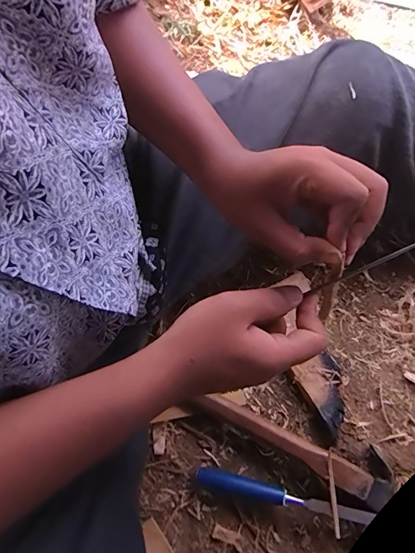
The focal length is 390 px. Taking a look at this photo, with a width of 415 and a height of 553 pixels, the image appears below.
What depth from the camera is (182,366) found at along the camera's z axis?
264 millimetres

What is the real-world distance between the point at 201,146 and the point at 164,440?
37.4 cm

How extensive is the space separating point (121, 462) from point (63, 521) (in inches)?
2.27

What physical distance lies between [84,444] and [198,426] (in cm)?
24.4

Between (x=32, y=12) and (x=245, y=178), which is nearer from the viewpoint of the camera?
(x=32, y=12)

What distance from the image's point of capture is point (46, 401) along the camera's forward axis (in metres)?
0.270

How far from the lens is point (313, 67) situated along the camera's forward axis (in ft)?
1.378

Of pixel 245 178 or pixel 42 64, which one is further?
pixel 245 178

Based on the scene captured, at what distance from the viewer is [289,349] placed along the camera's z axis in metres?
0.286

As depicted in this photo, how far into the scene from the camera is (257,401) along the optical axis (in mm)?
522

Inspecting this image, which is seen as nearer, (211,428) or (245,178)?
(245,178)

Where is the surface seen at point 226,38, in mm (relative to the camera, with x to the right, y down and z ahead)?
(39, -481, 785)

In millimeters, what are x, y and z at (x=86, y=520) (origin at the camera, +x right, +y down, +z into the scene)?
(-91, 185, 294)

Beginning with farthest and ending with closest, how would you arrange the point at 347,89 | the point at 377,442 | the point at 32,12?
1. the point at 377,442
2. the point at 347,89
3. the point at 32,12

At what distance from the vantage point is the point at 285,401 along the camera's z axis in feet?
1.709

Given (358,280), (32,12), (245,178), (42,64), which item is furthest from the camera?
(358,280)

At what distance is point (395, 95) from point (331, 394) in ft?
1.198

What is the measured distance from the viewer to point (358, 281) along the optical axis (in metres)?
0.582

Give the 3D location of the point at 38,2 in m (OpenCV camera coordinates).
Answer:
(-0.084, -0.137, 0.194)

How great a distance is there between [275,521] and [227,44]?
831mm

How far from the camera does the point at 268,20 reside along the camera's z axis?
82.3 cm

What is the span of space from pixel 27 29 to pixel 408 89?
413 millimetres

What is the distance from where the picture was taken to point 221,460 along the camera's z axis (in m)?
0.503
